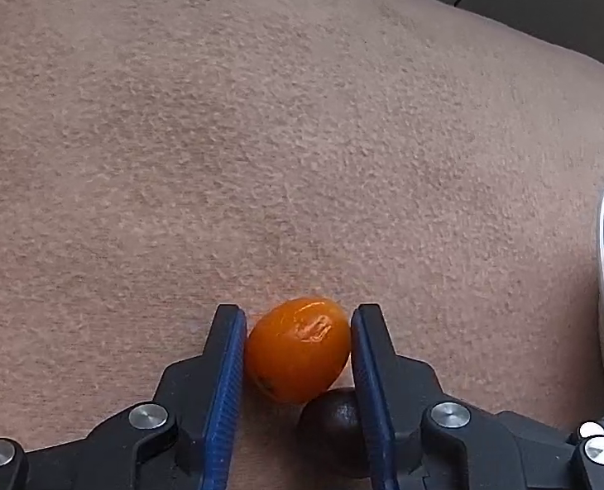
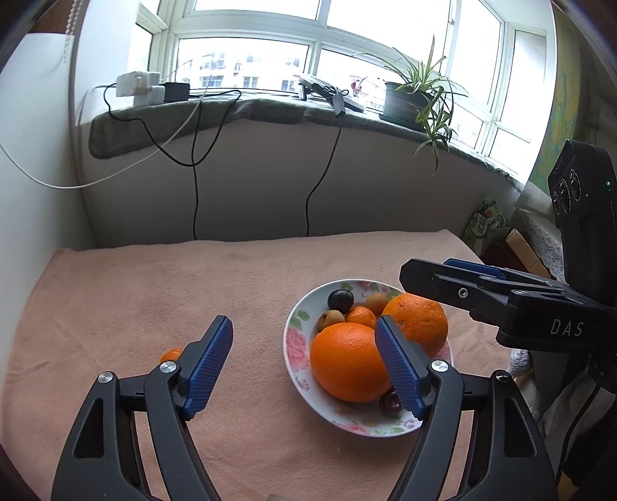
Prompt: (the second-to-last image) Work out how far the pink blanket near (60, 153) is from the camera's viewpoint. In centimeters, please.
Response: Approximately 12.7 cm

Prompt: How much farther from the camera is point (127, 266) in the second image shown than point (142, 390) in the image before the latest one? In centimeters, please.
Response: 14.8 cm

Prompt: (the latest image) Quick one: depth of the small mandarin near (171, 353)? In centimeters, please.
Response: Approximately 17.6 cm

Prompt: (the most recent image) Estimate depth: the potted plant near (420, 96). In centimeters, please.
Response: Approximately 40.2 cm

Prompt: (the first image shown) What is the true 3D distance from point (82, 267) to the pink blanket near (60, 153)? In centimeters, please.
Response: Approximately 3.4 cm

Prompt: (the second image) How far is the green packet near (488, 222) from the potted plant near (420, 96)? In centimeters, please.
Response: Approximately 53.0 cm

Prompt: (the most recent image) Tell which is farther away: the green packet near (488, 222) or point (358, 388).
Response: The green packet near (488, 222)

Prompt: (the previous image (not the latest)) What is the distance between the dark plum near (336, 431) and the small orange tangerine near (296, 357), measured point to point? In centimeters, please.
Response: Approximately 2.0 cm

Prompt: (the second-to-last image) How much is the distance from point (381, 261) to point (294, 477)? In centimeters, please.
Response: Approximately 7.1 cm

